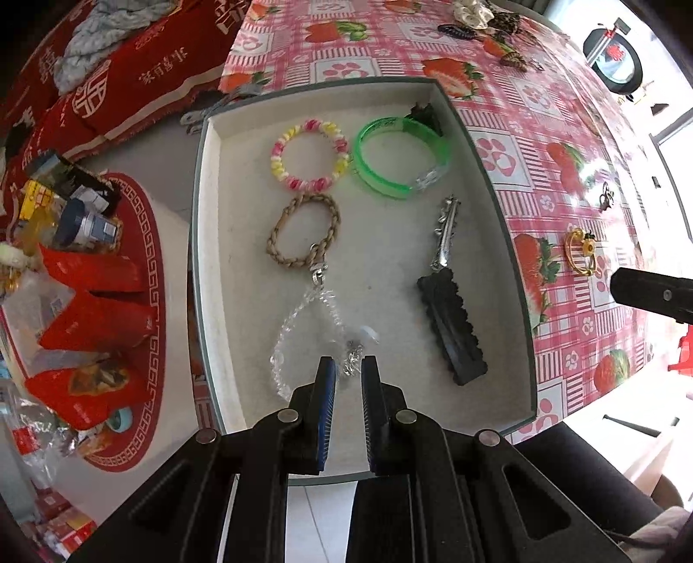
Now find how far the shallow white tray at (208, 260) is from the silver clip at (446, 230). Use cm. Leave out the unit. 17.0
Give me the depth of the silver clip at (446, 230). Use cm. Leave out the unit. 17.8
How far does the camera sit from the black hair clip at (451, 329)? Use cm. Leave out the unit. 17.2
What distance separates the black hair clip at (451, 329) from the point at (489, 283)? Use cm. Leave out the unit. 4.7
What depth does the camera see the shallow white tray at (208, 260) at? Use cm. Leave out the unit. 16.9
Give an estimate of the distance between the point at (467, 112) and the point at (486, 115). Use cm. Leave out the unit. 2.2
